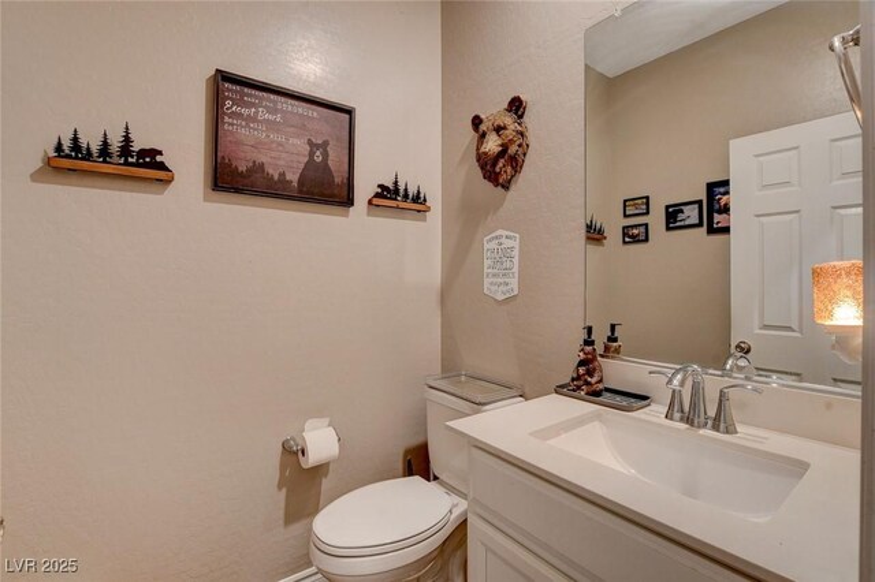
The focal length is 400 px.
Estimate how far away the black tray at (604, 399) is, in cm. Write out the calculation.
Edges: (555, 386), (648, 405)
Physical span ≈ 28.7 cm
Apparent span = √((648 − 555)² + (405 − 386)²) = 95 px
Distance = focal length × physical span / apparent span = 400 × 28.7 / 95 = 120.8 cm
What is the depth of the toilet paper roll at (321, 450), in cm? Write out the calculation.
Edges: (318, 428), (318, 466)
Physical span ≈ 14.3 cm
Apparent span = 466 − 428 = 38 px
Distance = focal length × physical span / apparent span = 400 × 14.3 / 38 = 150.5 cm
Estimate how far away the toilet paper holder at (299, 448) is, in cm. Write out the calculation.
Edges: (281, 449), (337, 433)
Physical span ≈ 22.1 cm
Apparent span = √((337 − 281)² + (449 − 433)²) = 58 px
Distance = focal length × physical span / apparent span = 400 × 22.1 / 58 = 152.4 cm
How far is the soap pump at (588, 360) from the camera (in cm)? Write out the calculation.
Edges: (592, 325), (574, 392)
Physical span ≈ 21.9 cm
Apparent span = √((592 − 574)² + (392 − 325)²) = 69 px
Distance = focal length × physical span / apparent span = 400 × 21.9 / 69 = 127.0 cm
